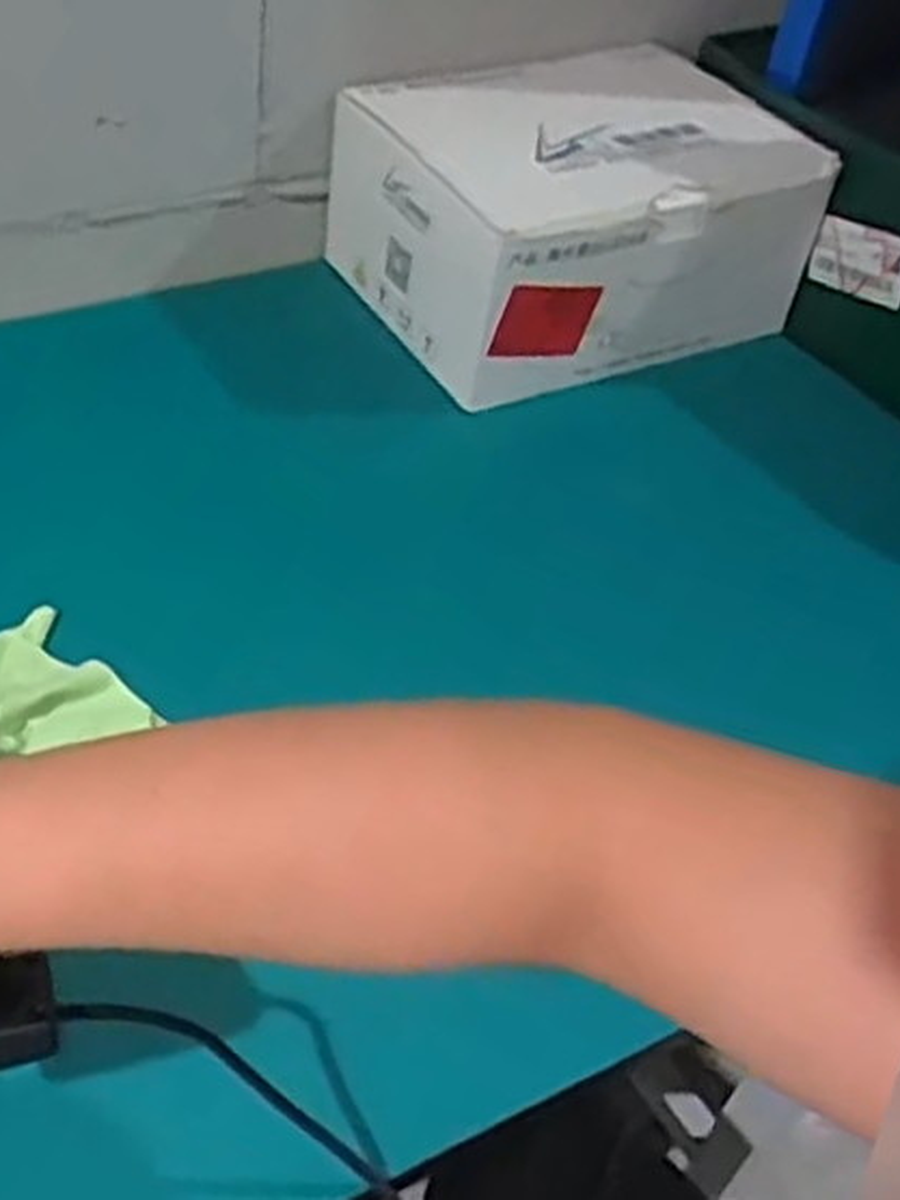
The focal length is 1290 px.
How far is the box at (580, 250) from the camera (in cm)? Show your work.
Endpoints: (323, 254), (834, 182)
True size ~ 35.2 cm
Size in pixels = sqrt((834 - 323)**2 + (254 - 182)**2) = 516 px
Depth = focal length * true size / size in pixels = 1290 * 35.2 / 516 = 88.0 cm
